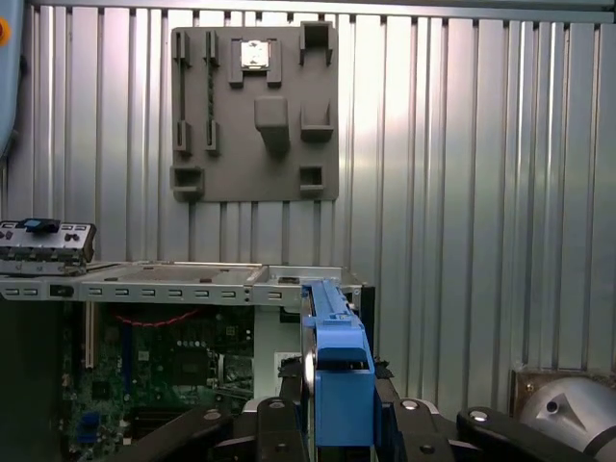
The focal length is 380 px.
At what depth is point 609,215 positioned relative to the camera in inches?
19.50

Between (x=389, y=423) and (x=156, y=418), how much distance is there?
0.441m

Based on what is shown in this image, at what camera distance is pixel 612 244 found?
0.496 metres

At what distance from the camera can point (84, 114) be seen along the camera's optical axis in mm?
479

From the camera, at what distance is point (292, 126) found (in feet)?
1.562

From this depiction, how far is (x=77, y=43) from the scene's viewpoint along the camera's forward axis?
0.477 metres

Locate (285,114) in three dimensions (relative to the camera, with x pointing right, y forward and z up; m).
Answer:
(-0.020, 0.339, 0.108)

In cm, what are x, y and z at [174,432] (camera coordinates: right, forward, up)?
(-3.4, 9.7, -5.0)

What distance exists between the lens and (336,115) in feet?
1.577

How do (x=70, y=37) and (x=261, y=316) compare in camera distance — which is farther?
(x=70, y=37)

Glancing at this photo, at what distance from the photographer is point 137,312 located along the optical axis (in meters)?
0.456

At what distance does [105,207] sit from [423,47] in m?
0.456

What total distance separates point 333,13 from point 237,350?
443 mm

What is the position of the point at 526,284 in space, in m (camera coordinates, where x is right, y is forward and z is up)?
(0.286, 0.494, -0.064)

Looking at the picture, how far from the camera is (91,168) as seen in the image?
1.579 feet

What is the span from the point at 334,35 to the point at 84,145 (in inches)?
13.65

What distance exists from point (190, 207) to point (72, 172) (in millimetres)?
157

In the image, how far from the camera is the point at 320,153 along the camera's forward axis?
479 millimetres

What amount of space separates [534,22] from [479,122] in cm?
15.0

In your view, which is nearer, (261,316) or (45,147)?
(261,316)
